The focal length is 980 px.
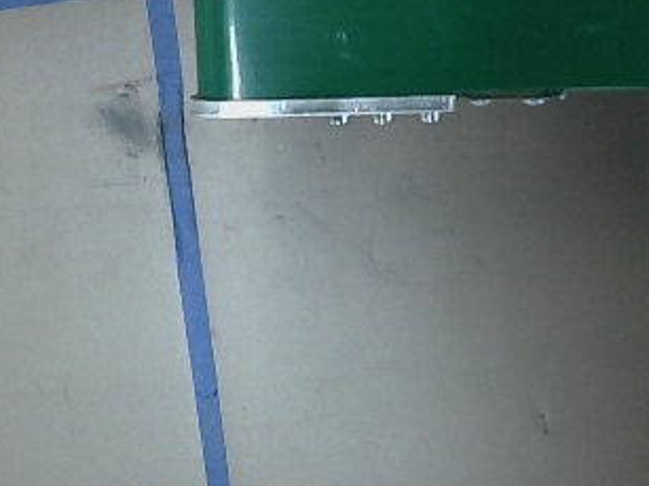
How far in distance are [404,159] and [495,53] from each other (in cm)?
9.0

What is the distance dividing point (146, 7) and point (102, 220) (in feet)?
0.285

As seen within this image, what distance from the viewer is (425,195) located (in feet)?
1.265

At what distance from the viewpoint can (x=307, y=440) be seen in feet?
1.370

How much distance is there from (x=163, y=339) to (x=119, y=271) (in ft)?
0.113

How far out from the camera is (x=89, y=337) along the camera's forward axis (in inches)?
15.96

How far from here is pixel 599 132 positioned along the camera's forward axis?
377 millimetres

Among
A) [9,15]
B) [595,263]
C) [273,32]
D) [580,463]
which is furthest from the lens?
[580,463]

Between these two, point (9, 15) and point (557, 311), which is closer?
point (9, 15)

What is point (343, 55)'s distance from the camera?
297mm

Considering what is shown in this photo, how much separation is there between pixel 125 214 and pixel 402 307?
118 mm

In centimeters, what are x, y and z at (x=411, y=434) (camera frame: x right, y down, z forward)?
(3.6, 8.1, 41.6)

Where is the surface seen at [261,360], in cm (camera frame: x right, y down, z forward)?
(-2.7, 4.9, 40.7)

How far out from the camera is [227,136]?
0.380 metres

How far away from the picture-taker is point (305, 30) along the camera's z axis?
0.970ft

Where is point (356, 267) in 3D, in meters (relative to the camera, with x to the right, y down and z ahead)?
(0.012, 0.010, 0.394)

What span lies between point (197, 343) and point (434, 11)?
17.8cm

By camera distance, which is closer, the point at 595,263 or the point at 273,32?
the point at 273,32

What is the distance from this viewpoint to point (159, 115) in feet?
1.238

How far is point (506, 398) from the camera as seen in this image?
1.344 ft

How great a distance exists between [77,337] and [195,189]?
0.083 meters

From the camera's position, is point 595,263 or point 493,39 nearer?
point 493,39

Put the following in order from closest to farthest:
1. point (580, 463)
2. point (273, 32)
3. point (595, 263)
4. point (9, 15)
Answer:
point (273, 32) → point (9, 15) → point (595, 263) → point (580, 463)
